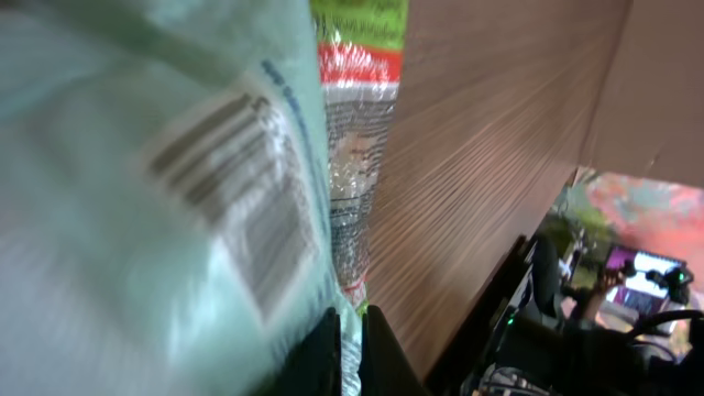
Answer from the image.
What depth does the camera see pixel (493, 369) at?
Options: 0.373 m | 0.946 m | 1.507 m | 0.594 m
0.373 m
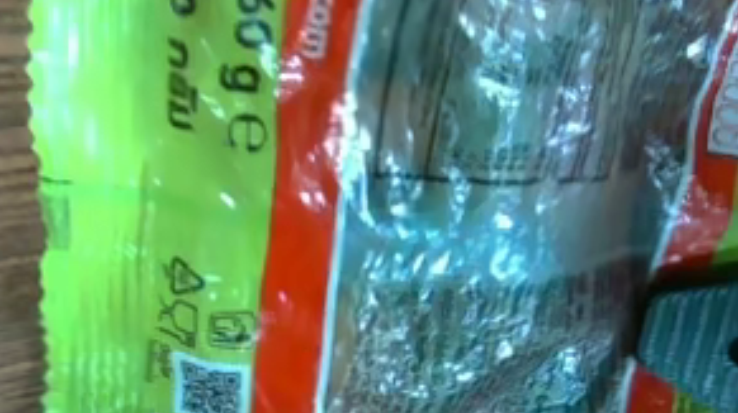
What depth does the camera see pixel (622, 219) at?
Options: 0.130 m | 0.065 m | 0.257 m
0.130 m
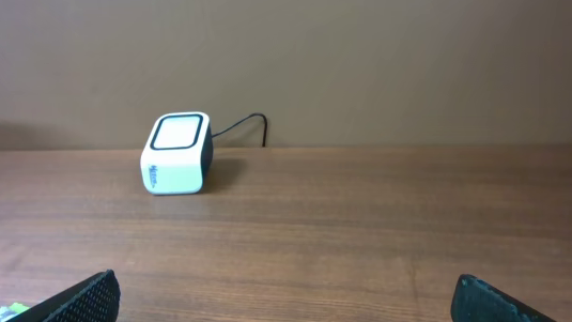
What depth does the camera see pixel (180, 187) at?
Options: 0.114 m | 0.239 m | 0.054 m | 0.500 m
0.500 m
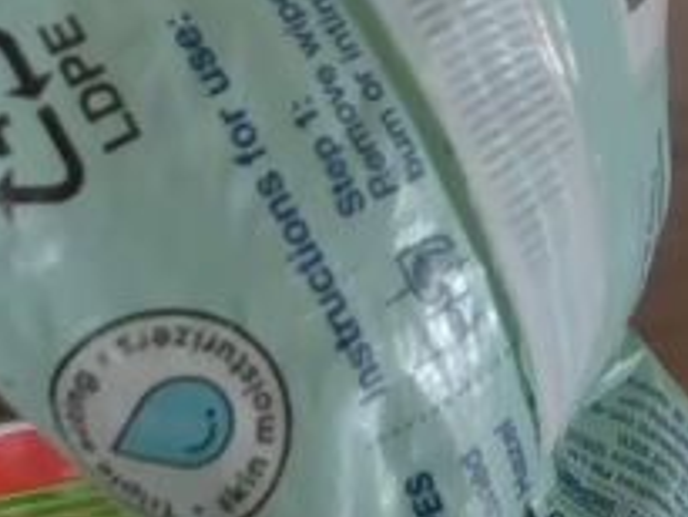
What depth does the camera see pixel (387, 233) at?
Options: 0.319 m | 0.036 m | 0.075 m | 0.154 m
0.075 m
